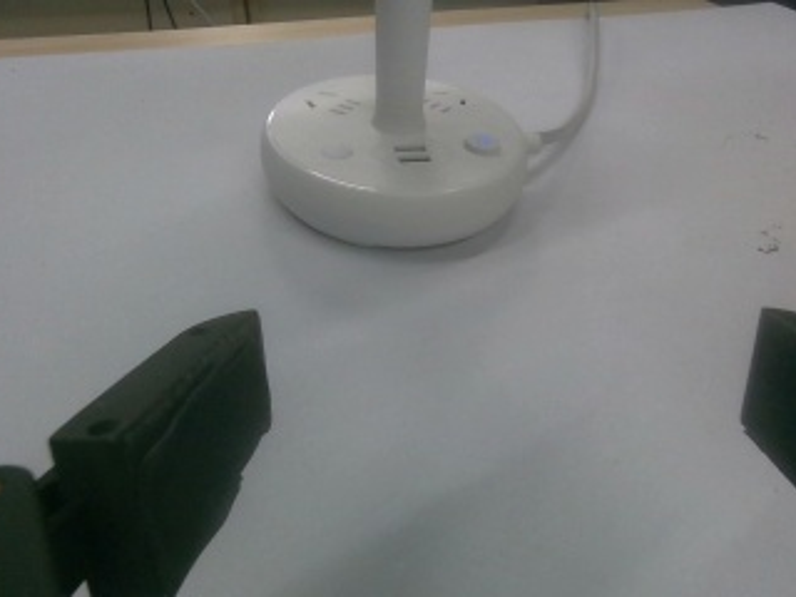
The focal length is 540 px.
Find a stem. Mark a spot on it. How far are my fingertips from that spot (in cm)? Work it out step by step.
Where the fingertips would meet: pixel (502, 329), depth ~ 11.2 cm
Stem: pixel (401, 63), depth ~ 21.3 cm
Forward = object depth - fingertip depth = 21.3 - 11.2 = 10.1 cm
Right of the fingertips ~ -3.0 cm
Down from the fingertips ~ -9.9 cm
Straight-line distance = sqrt(forward**2 + right**2 + down**2) = sqrt(10.1**2 + (-3.0)**2 + (-9.9)**2) = 14.5 cm
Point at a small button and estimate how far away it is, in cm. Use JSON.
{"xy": [483, 145], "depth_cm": 22.8}
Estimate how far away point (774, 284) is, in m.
0.231
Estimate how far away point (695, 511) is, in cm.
15.1
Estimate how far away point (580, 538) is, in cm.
14.2
